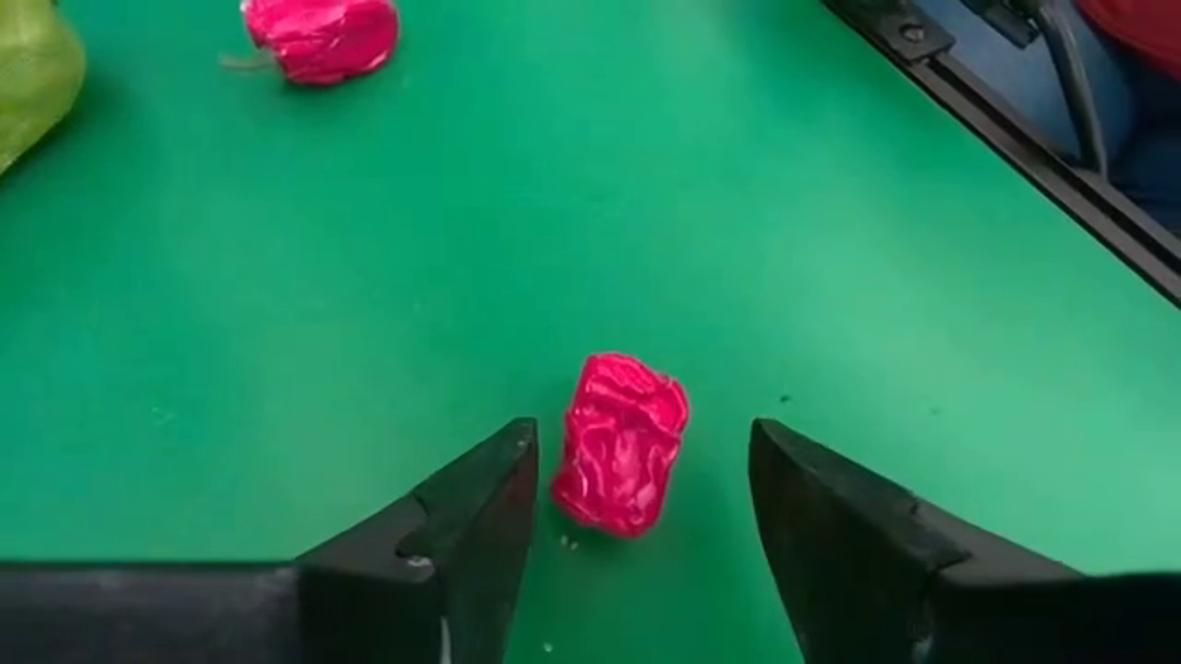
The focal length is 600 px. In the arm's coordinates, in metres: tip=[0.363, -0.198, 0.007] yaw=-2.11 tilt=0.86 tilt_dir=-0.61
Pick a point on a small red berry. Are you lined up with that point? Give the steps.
Small red berry: pixel (620, 443)
Going straight down, the gripper lands at: (651, 441)
Offset right in the image ≈ -0.007 m
Offset up in the image ≈ -0.003 m
Image right, in the arm's axes = (cos(yaw), sin(yaw)) = (cos(-2.11), sin(-2.11)) = (-0.513, -0.858)
Image up, in the arm's axes = (-sin(yaw), cos(yaw)) = (0.858, -0.513)
Move = offset right * image right + offset up * image up = -0.007 * (-0.513, -0.858) + (-0.003) * (0.858, -0.513) = (0.001, 0.008) m
New position = tip + move = (0.363, -0.198) + (0.001, 0.008) = (0.364, -0.190) m
Length of the move = sqrt(0.001^2 + 0.008^2) = 0.008 m
Lined up (within 0.02 m)? 0.008 < 0.02, so yes
